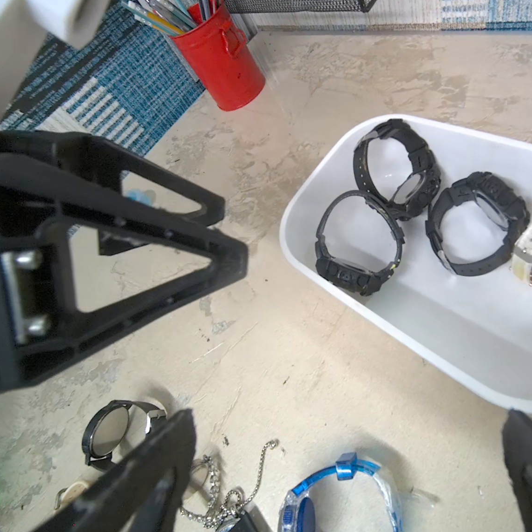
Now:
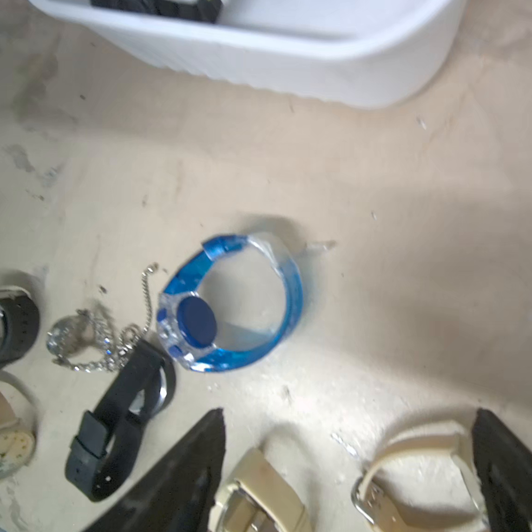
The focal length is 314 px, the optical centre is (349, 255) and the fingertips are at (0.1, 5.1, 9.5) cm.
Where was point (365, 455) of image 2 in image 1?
out of view
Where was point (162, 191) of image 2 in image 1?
[302, 379]
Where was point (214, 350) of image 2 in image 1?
out of view
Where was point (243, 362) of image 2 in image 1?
out of view
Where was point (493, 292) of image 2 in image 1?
out of view
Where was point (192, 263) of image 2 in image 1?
[321, 472]
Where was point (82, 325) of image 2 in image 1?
[198, 467]
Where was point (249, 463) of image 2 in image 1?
out of view
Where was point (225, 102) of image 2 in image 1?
[372, 332]
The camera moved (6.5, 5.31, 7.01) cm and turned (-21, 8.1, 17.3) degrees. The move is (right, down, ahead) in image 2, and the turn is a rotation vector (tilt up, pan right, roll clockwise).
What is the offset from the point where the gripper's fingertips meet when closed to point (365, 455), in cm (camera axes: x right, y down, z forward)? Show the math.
Same point in image 1: out of view, so can't triangulate
Estimated depth ≈ 16.9 cm
Right of the camera ≈ 0.9 cm
Down from the camera ≈ 10.1 cm
From the fingertips = (right, down, depth) − fingertips = (0.9, 10.1, 16.9) − (0.1, 5.1, 9.5) = (0.8, 5.0, 7.4) cm
Between the fingers? no
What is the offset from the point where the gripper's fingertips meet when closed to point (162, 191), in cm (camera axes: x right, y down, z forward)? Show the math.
Same point in image 1: (302, 379)
Lens distortion: small
Without the rotation = (302, 379) rotated by (21, -8.1, -17.3) degrees = (282, 275)
Shift in x = 282 − 162 = 120 px
Pixels from centre = 282 − 349 = -67 px
Depth = (focal length × move right − pixels from centre × move ahead) / shift = (314 × 6.5 − (-67) × 7.01) / 120 = (2041 − (-469.67)) / 120 = 2510.67 / 120 = 20.9 cm
Right of the camera ≈ -12.5 cm
Down from the camera ≈ -4.0 cm
From the fingertips = (right, down, depth) − fingertips = (-12.5, -4.0, 20.9) − (0.1, 5.1, 9.5) = (-12.6, -9.1, 11.4) cm
Between the fingers? no
